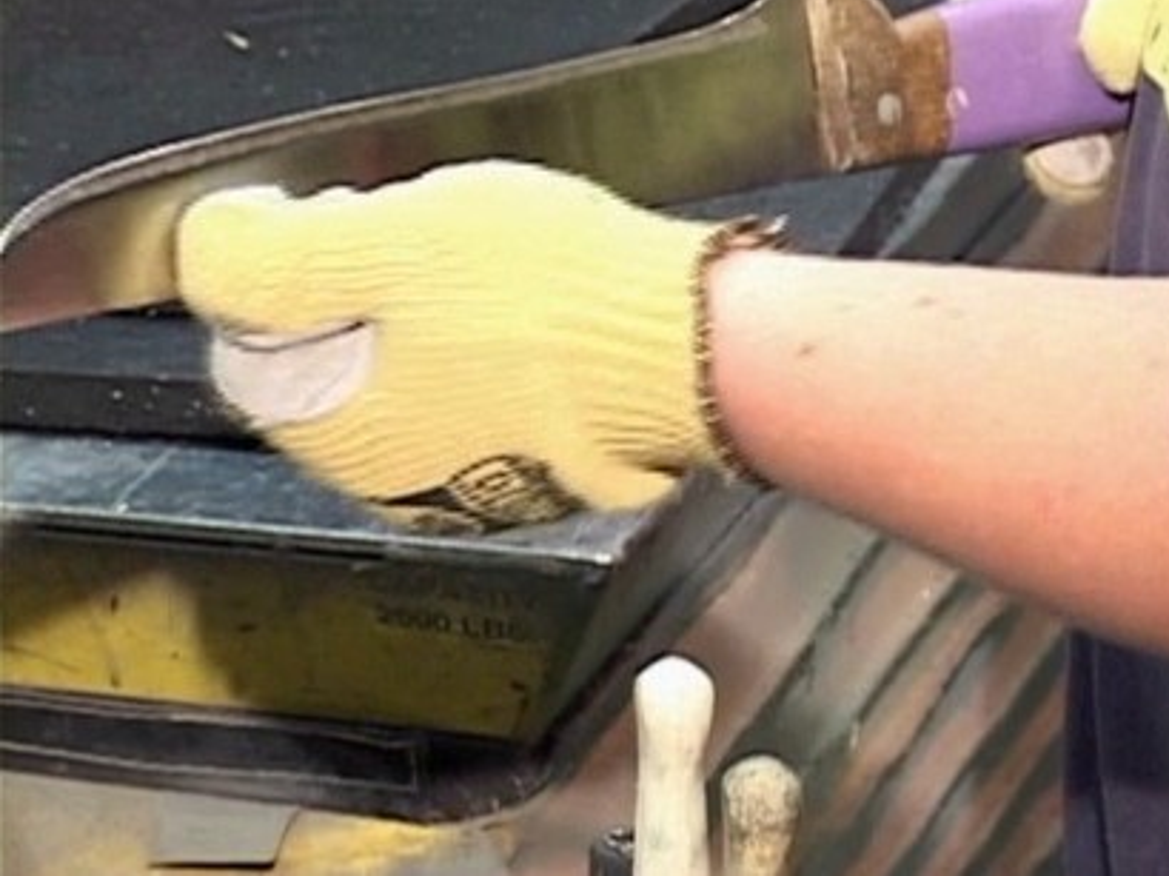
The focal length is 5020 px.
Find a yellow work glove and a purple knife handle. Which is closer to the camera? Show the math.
Yellow work glove: pixel (463, 340), depth: about 127.9 cm
Purple knife handle: pixel (1030, 58), depth: about 159.1 cm
Comparison: 127.9 < 159.1
Closer: yellow work glove
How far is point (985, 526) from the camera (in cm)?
119.5
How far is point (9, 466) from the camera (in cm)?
158.5
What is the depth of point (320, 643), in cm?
153.4
